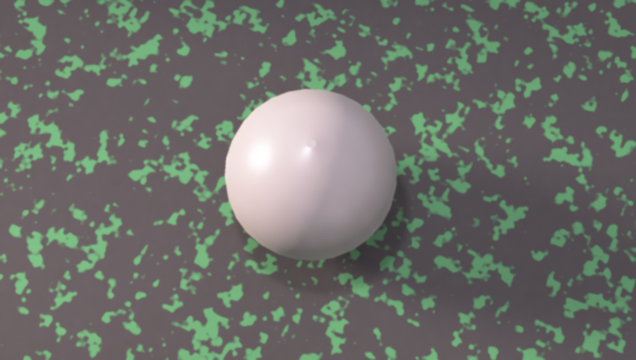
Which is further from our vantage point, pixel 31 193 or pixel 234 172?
pixel 31 193

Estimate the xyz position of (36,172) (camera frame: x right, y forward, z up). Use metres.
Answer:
(-0.128, 0.512, 0.003)

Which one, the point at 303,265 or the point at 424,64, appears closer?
the point at 303,265

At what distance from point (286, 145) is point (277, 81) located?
0.306 feet

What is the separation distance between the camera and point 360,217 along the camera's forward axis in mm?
450

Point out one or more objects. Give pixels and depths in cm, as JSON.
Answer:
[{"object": "ball", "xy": [310, 175], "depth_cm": 43.8}]

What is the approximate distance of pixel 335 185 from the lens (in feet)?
1.443

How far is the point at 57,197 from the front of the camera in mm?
508

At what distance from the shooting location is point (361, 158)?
0.445m

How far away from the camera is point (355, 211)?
447 mm

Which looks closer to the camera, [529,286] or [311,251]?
[311,251]

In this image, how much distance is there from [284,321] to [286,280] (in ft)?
0.060

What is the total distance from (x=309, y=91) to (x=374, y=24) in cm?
9.0

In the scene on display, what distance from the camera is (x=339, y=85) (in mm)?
528

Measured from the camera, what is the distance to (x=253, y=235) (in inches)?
18.26

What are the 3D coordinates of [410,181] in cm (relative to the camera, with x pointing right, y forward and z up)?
(4.2, 51.2, -0.1)

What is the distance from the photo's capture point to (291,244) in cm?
45.4

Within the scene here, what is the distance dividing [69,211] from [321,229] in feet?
0.421
